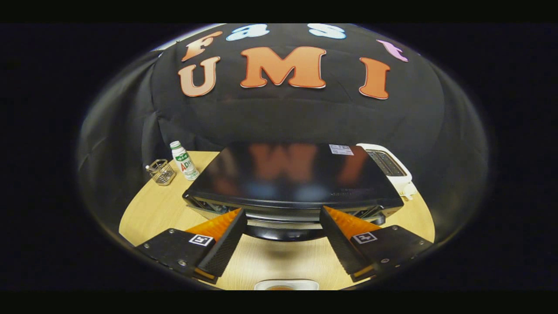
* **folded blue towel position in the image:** no folded blue towel visible
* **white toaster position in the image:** not in frame
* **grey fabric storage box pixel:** not visible
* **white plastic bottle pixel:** 184,160
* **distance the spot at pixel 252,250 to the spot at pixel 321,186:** 252 millimeters
